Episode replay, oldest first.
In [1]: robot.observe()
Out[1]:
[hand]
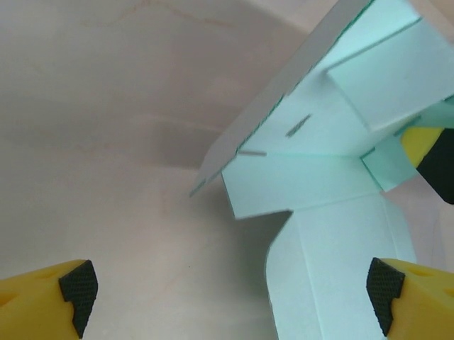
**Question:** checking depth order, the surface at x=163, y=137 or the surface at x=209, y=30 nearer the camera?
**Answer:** the surface at x=163, y=137

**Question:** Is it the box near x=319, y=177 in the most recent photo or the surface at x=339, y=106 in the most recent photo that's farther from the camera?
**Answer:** the box near x=319, y=177 in the most recent photo

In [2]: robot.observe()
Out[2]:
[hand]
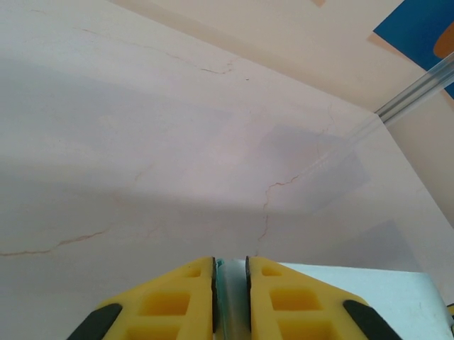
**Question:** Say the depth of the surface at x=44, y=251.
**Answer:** roughly 154 millimeters

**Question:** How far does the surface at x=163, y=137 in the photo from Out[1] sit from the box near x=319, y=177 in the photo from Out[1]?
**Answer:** roughly 114 millimeters

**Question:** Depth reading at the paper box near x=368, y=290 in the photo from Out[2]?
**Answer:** roughly 128 millimeters

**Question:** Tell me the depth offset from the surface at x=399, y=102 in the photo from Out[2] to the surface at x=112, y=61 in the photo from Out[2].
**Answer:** roughly -405 millimeters

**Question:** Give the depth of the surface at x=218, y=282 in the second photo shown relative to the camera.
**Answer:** roughly 87 millimeters

